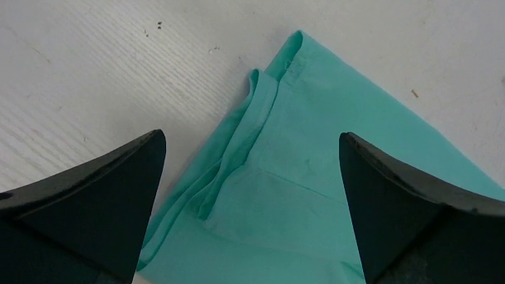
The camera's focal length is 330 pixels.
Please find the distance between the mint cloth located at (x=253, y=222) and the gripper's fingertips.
11.9 cm

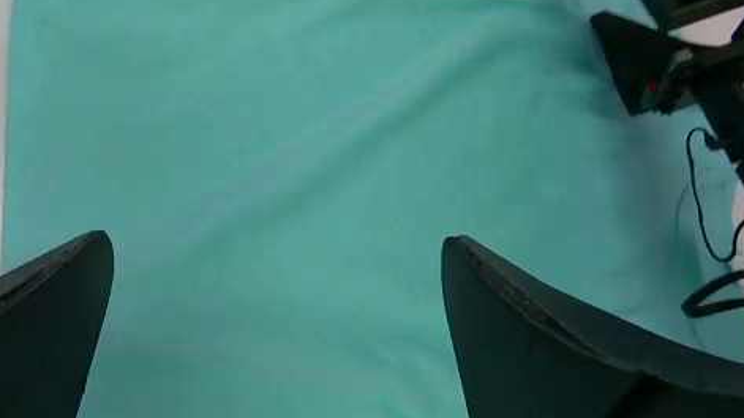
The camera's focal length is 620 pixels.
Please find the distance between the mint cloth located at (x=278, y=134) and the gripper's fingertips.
21.5 cm

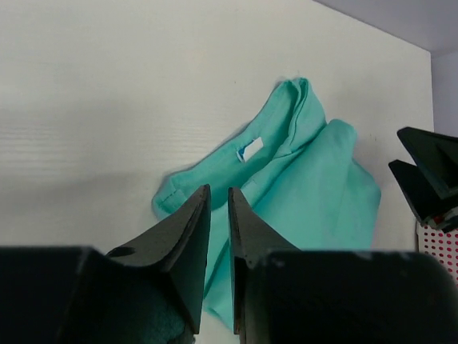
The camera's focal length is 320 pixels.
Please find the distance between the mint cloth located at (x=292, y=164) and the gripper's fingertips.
17.5 cm

